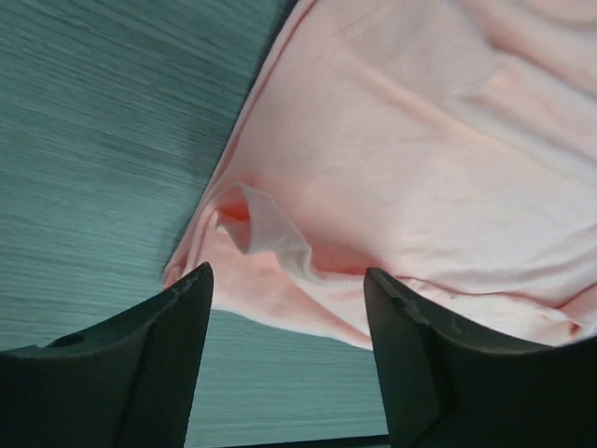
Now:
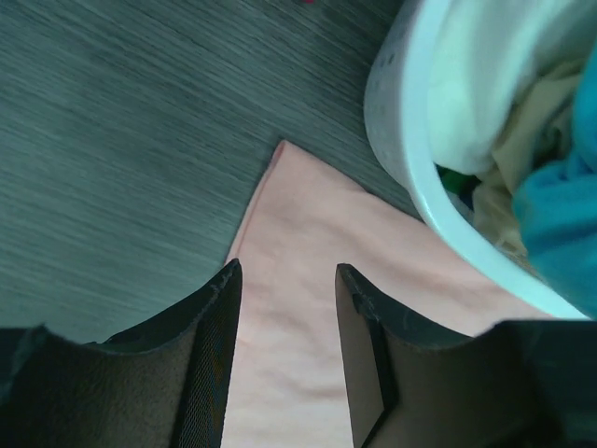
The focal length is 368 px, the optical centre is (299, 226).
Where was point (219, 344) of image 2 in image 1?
on the gripper
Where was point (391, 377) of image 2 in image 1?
on the gripper
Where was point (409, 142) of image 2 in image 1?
out of view
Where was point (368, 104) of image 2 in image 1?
out of view
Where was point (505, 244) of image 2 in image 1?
out of view
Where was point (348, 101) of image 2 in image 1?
out of view
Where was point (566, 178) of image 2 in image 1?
out of view
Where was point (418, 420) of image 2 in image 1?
on the gripper
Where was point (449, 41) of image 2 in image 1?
out of view
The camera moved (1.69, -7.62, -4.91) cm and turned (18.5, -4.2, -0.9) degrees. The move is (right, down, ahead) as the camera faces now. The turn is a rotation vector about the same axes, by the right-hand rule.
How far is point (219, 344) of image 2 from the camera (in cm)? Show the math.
Same point in image 1: it moves with the camera, so can't triangulate
Estimated depth ≈ 10.2 cm
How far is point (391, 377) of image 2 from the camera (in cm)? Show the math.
Same point in image 1: it moves with the camera, so can't triangulate
Estimated depth ≈ 6.8 cm
